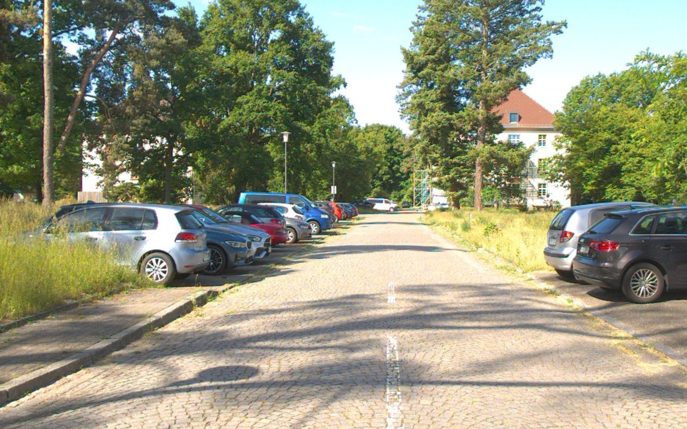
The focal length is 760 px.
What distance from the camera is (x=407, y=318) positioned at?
1029 cm

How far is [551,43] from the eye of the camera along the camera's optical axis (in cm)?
7198

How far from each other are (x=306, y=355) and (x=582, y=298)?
6487 mm

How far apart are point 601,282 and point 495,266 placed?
7.71 meters

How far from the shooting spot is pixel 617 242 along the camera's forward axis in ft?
38.6

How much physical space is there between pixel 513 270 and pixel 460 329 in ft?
30.0

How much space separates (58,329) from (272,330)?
253cm

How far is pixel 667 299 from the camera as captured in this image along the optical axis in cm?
1194

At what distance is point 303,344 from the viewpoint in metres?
8.54

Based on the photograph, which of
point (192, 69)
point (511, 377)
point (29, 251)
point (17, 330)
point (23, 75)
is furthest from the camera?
point (192, 69)

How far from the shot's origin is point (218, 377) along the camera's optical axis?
705 cm

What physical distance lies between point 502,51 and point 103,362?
69243 mm

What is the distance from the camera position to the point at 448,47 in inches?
3061

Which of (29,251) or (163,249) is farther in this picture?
(163,249)

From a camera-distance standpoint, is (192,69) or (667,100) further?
(192,69)

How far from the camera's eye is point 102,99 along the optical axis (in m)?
62.7

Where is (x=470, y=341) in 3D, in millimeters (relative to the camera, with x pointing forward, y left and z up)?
(8515, -1423, -1359)

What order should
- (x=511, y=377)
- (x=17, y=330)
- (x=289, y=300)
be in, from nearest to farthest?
1. (x=511, y=377)
2. (x=17, y=330)
3. (x=289, y=300)

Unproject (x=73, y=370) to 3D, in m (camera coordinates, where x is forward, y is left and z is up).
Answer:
(7.27, 2.55, -1.41)

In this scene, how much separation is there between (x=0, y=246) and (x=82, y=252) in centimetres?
251

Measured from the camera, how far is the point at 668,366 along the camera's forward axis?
767cm

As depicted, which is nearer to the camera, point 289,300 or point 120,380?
point 120,380

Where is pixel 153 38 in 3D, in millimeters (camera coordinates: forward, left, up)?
(61544, 15349, 13565)
